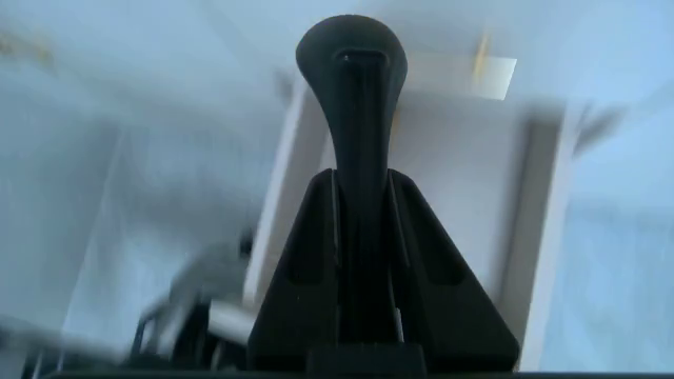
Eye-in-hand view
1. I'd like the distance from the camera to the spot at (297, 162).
50.4 cm
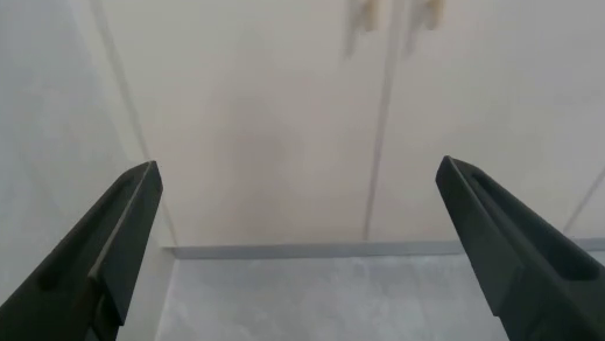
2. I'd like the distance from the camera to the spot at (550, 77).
58.7 cm
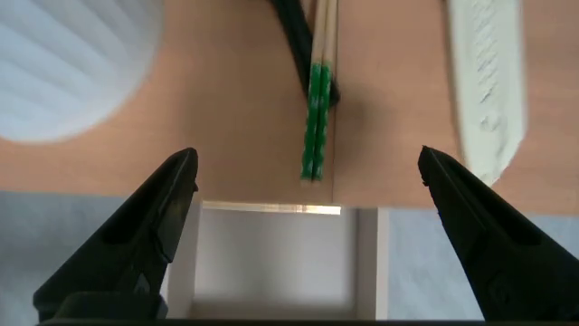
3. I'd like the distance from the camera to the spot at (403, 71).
21.4 cm
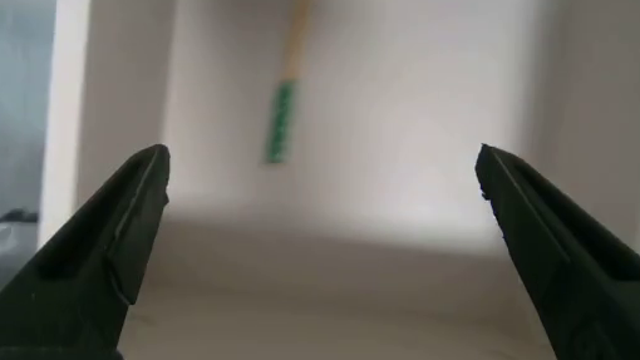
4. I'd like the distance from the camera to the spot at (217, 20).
36.4 cm
